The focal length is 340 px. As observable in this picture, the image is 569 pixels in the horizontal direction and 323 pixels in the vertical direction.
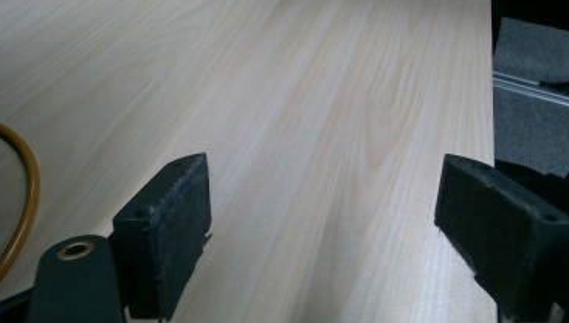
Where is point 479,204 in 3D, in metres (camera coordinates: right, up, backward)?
(0.050, -0.011, -0.084)

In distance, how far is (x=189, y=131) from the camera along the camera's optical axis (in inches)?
8.28

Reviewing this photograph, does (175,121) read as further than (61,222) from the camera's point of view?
Yes

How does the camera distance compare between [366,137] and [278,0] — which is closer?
[366,137]

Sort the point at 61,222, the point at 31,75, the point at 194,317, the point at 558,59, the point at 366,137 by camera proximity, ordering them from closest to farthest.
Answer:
the point at 194,317 < the point at 61,222 < the point at 366,137 < the point at 31,75 < the point at 558,59

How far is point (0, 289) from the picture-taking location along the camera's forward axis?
0.15 metres

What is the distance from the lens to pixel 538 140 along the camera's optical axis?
105.8 centimetres

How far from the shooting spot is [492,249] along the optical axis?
80 mm

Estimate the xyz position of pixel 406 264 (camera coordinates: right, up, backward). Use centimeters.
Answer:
(6.0, -5.0, -16.3)

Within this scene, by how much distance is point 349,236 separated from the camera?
171mm

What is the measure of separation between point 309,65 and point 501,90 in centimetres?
122.8

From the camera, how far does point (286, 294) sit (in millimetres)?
155

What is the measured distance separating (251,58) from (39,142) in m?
0.15

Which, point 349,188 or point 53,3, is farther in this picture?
point 53,3

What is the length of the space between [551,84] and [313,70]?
4.517 feet

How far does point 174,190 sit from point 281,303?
0.314ft

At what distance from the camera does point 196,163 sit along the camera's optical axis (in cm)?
9.2

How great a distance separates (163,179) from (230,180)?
106 mm

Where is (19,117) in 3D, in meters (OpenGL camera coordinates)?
(-0.166, 0.028, -0.214)

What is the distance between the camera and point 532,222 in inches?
2.69

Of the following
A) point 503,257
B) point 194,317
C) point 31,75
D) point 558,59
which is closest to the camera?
point 503,257

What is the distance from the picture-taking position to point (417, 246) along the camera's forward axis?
168mm

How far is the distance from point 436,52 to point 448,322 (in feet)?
0.67
